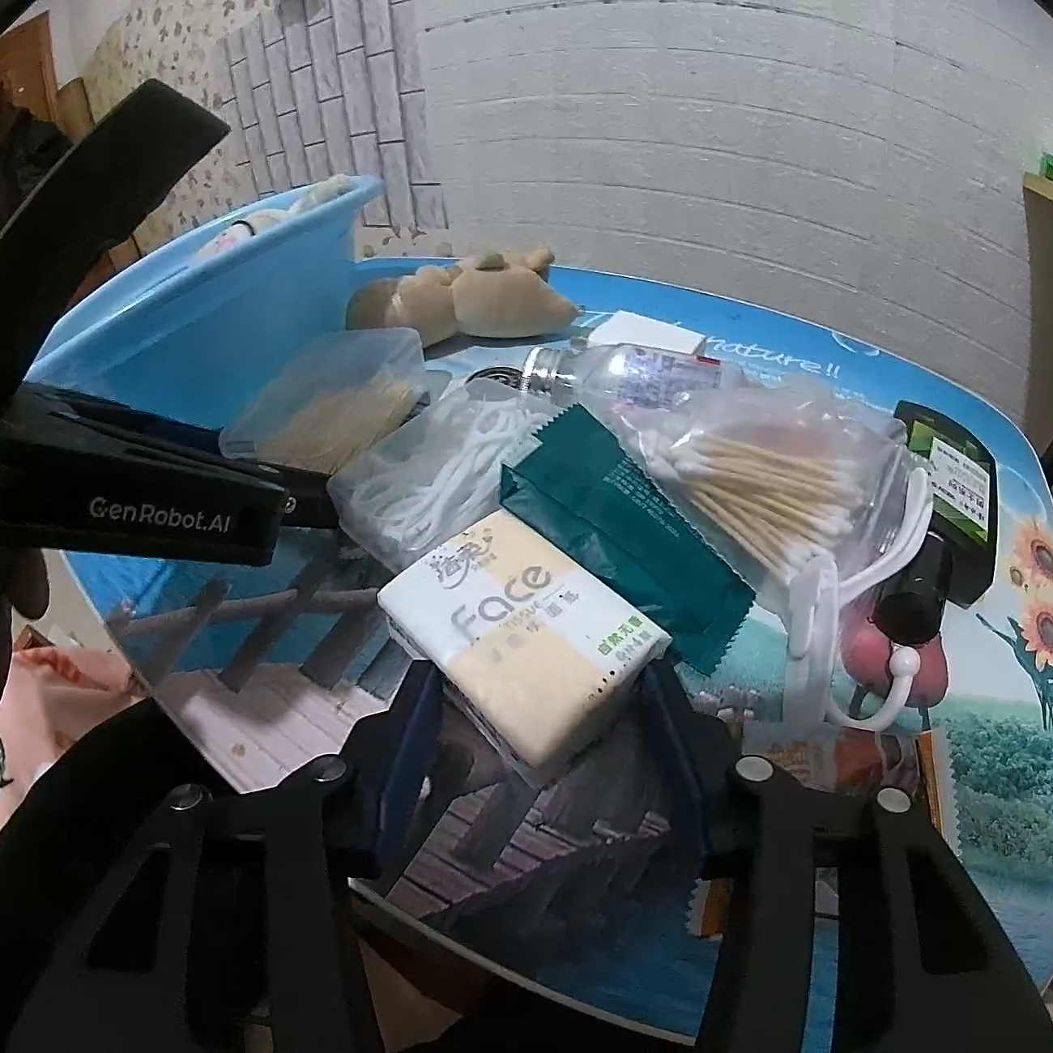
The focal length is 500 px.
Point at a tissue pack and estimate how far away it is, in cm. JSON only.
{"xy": [542, 652], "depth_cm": 11.2}
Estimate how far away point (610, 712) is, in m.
0.11
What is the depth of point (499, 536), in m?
0.13
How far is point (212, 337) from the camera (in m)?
0.17
